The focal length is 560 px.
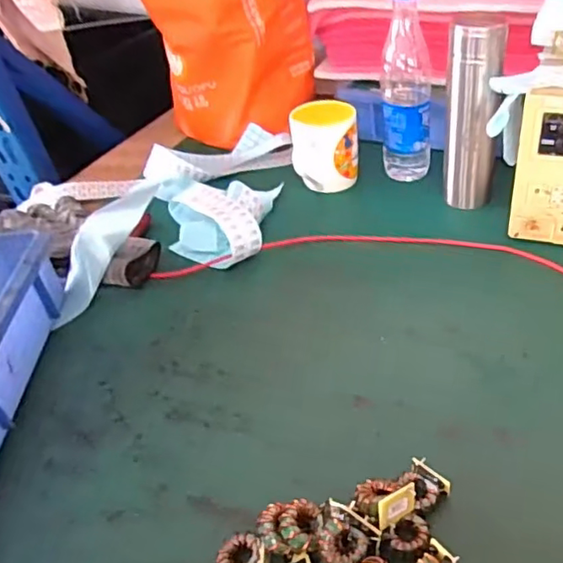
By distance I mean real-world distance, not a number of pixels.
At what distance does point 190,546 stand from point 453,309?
0.333m

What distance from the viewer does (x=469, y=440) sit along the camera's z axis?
0.434 metres

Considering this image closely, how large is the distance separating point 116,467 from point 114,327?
0.601 feet

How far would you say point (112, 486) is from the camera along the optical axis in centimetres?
45.8

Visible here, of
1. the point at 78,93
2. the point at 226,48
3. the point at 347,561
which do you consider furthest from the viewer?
the point at 78,93

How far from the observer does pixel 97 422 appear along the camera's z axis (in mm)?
520

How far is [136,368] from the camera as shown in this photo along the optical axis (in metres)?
0.565

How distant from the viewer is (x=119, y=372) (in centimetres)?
56.6

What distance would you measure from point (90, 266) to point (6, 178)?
32.8cm

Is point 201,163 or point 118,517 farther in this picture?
point 201,163

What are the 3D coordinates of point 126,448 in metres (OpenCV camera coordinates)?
(-0.127, 0.144, 0.492)

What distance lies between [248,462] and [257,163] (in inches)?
20.58

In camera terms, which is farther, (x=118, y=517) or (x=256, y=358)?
(x=256, y=358)

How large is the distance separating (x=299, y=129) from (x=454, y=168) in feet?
0.639

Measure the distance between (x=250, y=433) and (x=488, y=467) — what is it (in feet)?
0.662

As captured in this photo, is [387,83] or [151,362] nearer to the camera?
[151,362]

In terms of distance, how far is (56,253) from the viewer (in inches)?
26.29

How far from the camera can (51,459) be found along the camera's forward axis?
489 mm

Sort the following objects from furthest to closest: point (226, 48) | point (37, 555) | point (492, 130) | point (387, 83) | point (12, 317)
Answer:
point (226, 48)
point (387, 83)
point (492, 130)
point (12, 317)
point (37, 555)

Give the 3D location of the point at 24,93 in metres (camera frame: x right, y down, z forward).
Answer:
(-0.318, -0.230, 0.868)

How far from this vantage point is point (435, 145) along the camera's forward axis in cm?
76.2

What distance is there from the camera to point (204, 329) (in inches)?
23.65

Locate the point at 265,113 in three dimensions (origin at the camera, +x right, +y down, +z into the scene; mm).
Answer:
(-12, -237, 900)
